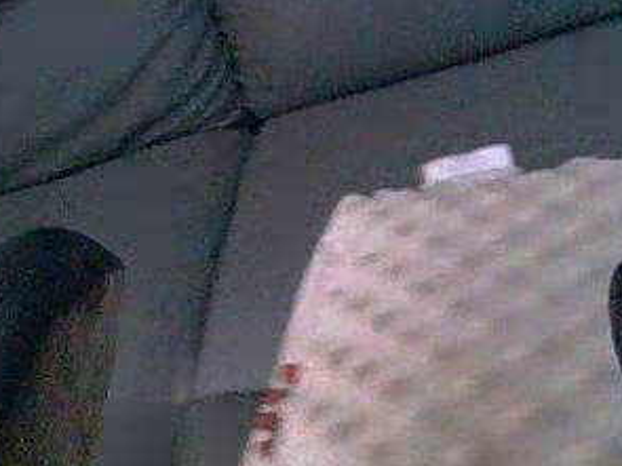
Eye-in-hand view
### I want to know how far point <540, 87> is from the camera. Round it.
19 in

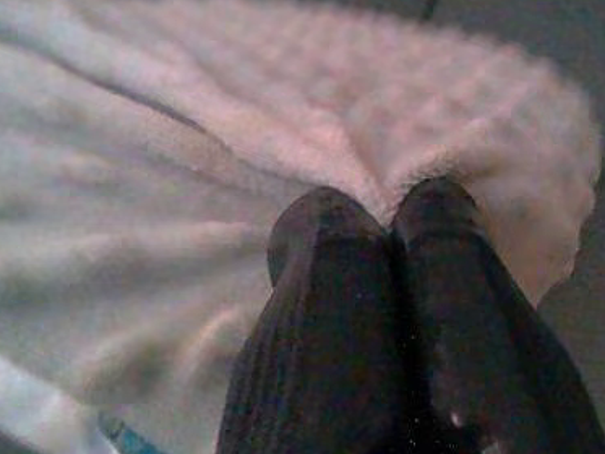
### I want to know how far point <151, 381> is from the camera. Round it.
4 in

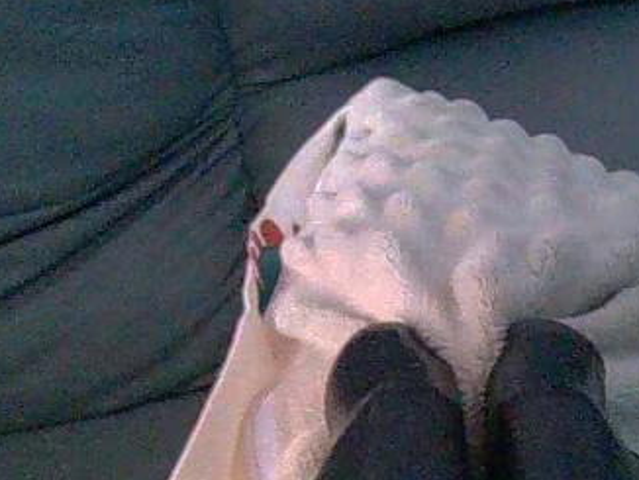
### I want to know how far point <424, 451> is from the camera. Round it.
3 in

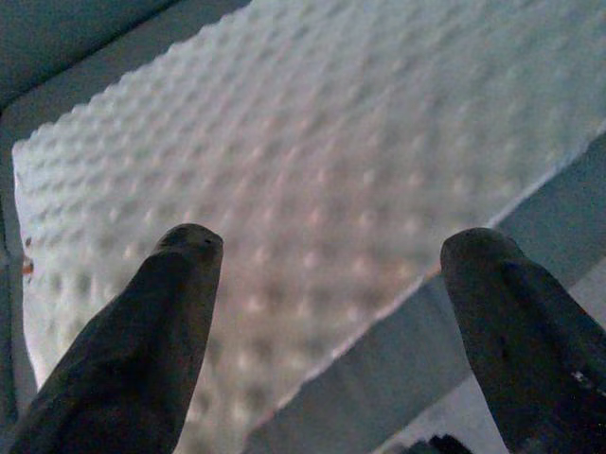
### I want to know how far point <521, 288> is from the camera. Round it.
3 in

